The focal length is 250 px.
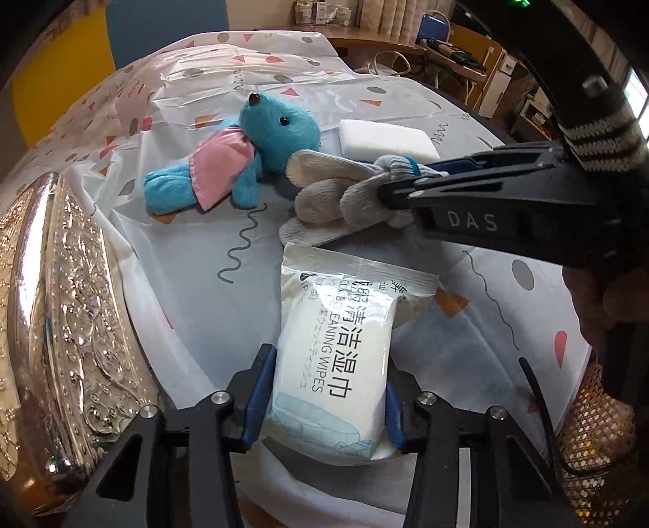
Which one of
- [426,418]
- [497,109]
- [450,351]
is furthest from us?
[497,109]

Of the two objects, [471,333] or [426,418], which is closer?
[426,418]

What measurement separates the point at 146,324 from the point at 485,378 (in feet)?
0.705

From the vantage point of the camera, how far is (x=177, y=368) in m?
0.106

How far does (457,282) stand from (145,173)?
28.2 cm

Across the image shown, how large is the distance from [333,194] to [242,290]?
82mm

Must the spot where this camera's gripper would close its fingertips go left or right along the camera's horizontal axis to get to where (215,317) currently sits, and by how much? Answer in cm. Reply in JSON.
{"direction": "left", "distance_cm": 6.4}

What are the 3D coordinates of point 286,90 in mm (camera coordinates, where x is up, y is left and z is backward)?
(267, 49, -265)

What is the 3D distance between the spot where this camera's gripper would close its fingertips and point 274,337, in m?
0.028

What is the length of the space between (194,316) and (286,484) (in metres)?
0.109

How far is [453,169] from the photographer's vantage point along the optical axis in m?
0.132

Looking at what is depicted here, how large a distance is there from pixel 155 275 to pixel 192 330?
0.172ft

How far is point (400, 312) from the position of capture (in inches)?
4.78

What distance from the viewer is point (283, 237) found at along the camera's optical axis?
0.165 meters

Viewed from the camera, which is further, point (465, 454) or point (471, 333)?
point (471, 333)

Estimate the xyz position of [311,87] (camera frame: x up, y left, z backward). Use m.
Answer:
(0.284, 0.016, -0.278)

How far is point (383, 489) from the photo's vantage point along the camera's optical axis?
0.326 ft

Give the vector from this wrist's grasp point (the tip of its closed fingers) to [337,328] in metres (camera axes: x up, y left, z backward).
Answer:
(0.017, -0.006, 0.030)

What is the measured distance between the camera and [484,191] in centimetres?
6.8

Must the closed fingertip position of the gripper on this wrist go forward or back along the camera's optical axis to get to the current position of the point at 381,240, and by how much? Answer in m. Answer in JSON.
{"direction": "forward", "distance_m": 0.041}

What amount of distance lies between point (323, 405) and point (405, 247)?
0.125 m

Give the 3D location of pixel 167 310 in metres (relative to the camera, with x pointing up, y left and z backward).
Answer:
(-0.017, 0.099, -0.136)

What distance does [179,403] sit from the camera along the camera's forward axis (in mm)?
98

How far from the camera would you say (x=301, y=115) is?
0.529 ft

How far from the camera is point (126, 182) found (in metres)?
0.176

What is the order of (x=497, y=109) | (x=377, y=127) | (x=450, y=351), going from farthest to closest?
1. (x=497, y=109)
2. (x=377, y=127)
3. (x=450, y=351)

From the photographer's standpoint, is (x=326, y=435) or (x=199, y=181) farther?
(x=199, y=181)
